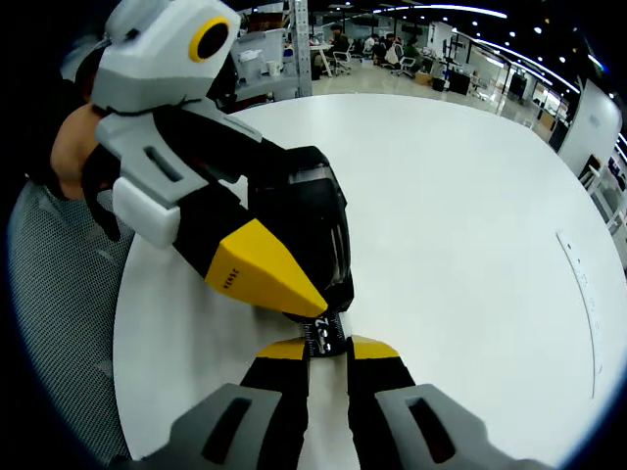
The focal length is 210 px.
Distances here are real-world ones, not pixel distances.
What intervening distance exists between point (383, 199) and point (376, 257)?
6.6 cm

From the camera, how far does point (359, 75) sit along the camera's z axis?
312.6 cm

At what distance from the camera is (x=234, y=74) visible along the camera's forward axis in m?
0.672

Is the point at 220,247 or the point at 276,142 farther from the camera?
the point at 276,142

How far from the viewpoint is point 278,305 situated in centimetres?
7.8

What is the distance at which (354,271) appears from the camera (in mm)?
153

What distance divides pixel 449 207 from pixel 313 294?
0.179m

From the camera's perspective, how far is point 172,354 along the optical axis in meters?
0.116

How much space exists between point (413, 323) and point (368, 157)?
193 mm

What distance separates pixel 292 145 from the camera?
258mm

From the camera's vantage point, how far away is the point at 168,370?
0.355 ft

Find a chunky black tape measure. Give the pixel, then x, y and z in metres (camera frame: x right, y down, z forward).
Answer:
(309,221), at (-0.005, -0.008, 0.091)

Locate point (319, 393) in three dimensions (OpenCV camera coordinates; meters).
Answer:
(0.000, 0.096, 0.106)

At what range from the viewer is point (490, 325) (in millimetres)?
115

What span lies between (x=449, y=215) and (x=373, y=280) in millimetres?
109

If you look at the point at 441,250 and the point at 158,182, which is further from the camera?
the point at 441,250

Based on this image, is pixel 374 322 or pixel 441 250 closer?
pixel 374 322

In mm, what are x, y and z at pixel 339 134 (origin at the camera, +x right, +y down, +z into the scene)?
(27, -152, 269)
